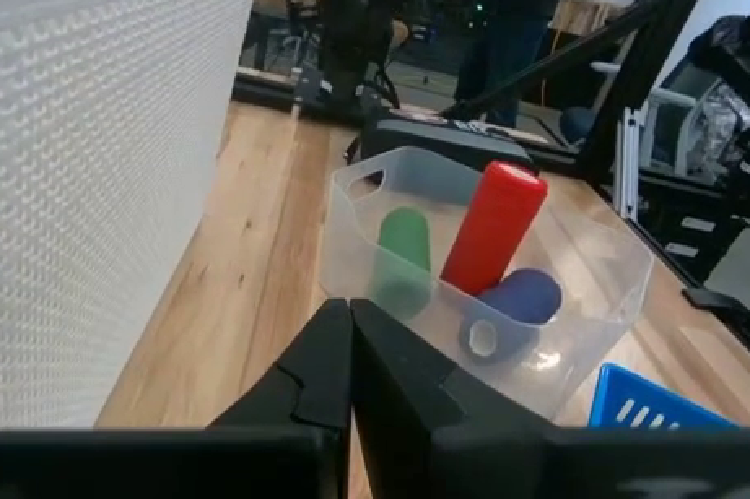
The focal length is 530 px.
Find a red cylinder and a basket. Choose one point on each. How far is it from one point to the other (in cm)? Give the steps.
Red cylinder: pixel (510, 194), depth ≈ 35.3 cm
Basket: pixel (633, 405), depth ≈ 27.6 cm
Gap across the image ≈ 12.3 cm
Depth gap = 35.3 − 27.6 = 7.7 cm
Distance = √(gap across the image² + depth gap²) = √(12.3² + 7.7²) = 14.5 cm
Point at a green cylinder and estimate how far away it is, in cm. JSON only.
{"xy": [397, 291], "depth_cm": 34.3}
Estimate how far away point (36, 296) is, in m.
0.135
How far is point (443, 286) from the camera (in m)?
0.321
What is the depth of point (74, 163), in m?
0.134
